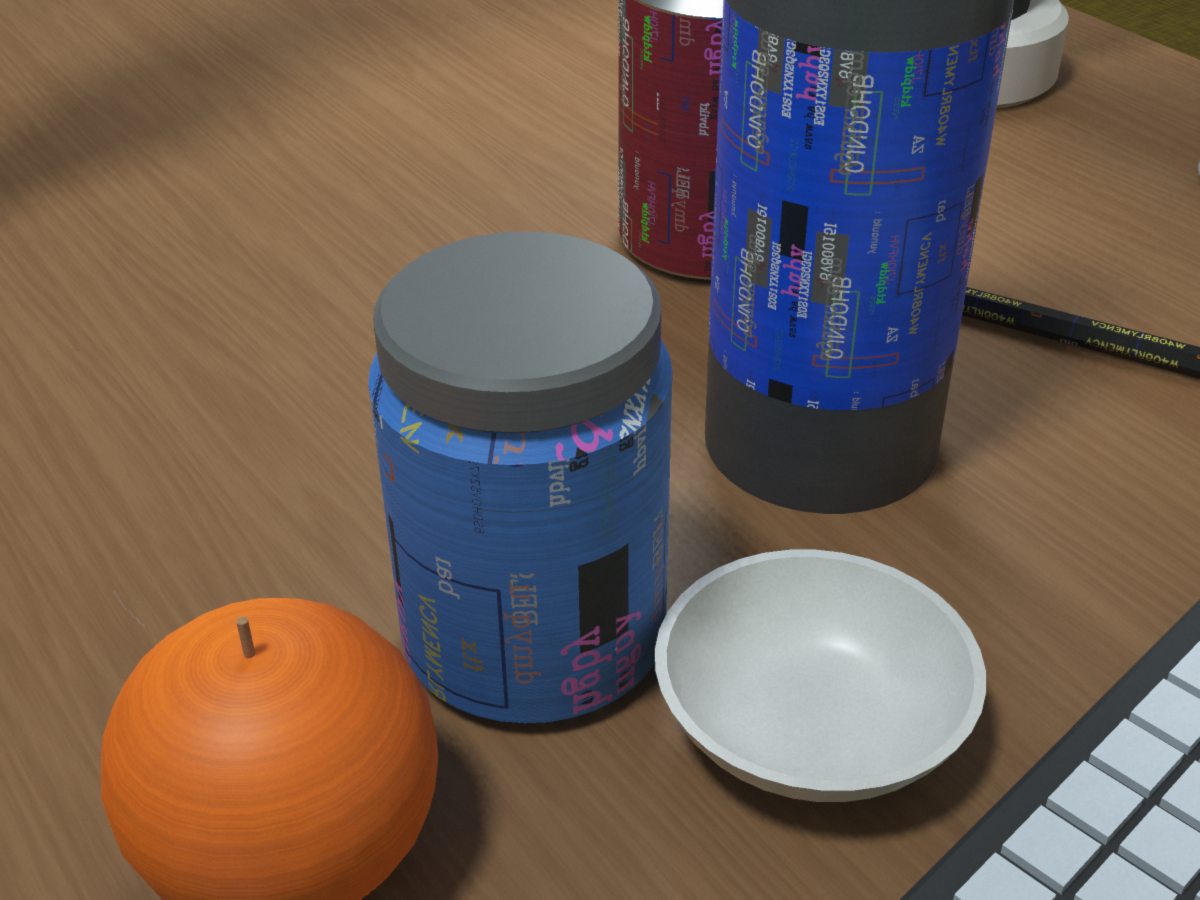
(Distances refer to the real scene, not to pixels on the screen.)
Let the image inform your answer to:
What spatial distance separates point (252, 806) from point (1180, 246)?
0.436 meters

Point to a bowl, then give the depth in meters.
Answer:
(820, 674), 0.404 meters

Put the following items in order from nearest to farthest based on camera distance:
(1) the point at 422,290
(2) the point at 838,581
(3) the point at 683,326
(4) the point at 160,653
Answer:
(4) the point at 160,653
(1) the point at 422,290
(2) the point at 838,581
(3) the point at 683,326

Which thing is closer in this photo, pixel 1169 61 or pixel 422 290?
pixel 422 290

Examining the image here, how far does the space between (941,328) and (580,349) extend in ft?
0.465

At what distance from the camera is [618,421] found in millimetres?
343

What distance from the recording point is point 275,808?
307 mm

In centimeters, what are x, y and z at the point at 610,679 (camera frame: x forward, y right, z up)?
(38.9, 0.3, -6.0)

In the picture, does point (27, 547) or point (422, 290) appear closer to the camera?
point (422, 290)

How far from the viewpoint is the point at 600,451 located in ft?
1.117

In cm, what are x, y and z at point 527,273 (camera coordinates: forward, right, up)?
(36.1, -1.7, 4.3)

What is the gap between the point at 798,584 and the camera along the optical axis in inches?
16.24

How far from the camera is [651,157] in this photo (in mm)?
542

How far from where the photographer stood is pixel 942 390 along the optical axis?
1.490 feet

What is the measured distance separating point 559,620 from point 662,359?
0.225 feet

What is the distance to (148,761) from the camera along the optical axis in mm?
313

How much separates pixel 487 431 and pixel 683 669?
0.312 ft

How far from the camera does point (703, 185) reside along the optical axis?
0.538m
